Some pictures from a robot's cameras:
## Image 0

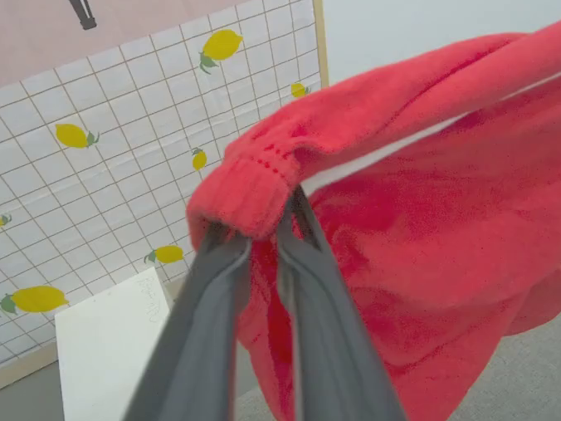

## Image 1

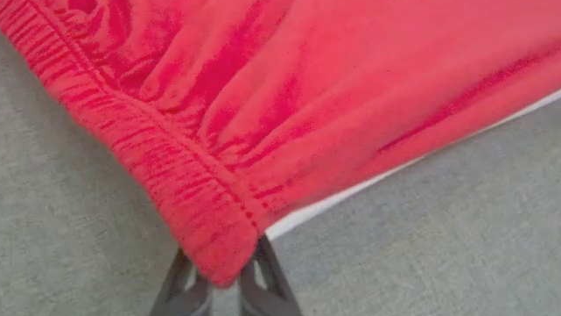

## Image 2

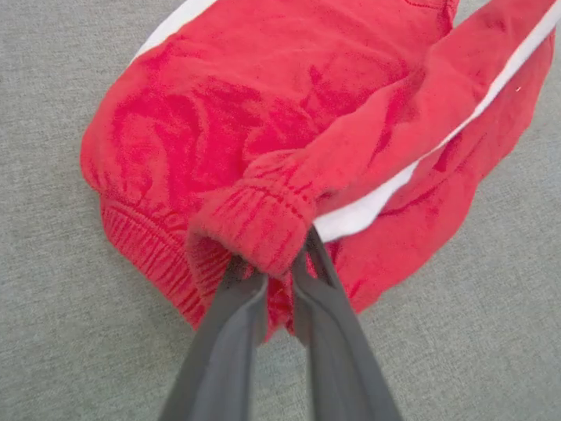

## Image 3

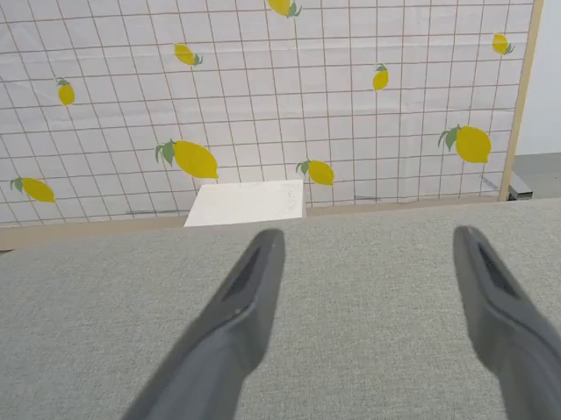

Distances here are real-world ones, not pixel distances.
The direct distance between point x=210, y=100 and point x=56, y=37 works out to 0.276 m.
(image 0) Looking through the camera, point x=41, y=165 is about 0.619 m away.
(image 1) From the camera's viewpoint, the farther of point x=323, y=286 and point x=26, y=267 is point x=323, y=286.
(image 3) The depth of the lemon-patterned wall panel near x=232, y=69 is 0.826 m.
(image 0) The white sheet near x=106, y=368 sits 0.735 m from the camera.
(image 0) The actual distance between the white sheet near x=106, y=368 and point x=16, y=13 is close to 0.600 m.
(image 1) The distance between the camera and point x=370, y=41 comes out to 0.219 m.
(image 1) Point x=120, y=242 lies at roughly 0.153 m from the camera.
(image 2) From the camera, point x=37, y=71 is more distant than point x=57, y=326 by 0.041 m.
